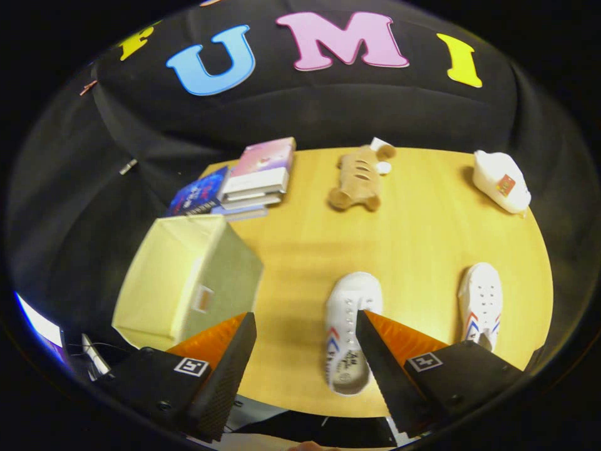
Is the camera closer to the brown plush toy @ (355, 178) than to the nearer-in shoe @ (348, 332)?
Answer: no
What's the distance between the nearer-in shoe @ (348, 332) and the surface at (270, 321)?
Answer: 15.5 cm
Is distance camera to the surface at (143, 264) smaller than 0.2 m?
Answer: no
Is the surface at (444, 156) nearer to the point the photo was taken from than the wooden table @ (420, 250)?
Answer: no
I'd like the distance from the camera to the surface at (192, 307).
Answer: 21.7 cm
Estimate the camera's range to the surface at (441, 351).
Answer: 5.9 cm
